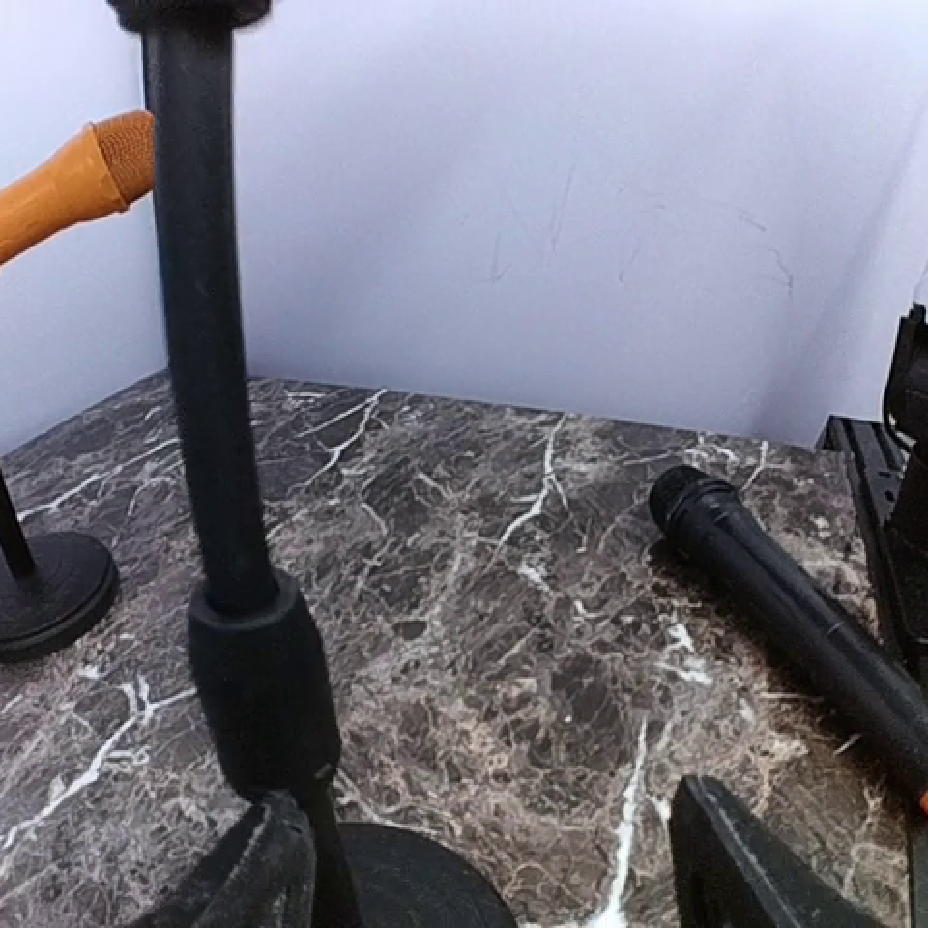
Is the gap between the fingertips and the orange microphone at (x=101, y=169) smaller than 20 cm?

No

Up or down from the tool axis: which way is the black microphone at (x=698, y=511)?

Down

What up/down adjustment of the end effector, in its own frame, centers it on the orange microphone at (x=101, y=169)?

Up: 11.0 cm

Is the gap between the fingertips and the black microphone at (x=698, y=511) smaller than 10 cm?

No

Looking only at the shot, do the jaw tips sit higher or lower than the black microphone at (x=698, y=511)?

Lower

